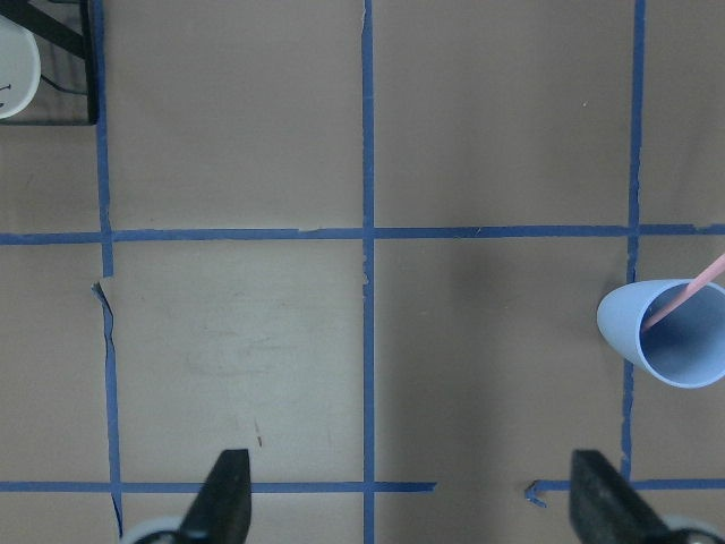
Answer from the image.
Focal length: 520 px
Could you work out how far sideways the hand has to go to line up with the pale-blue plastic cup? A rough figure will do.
I need to move sideways to line up with the pale-blue plastic cup, and the move is 10 in right.
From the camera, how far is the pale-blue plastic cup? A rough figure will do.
The camera sees the pale-blue plastic cup at a depth of 17 in.
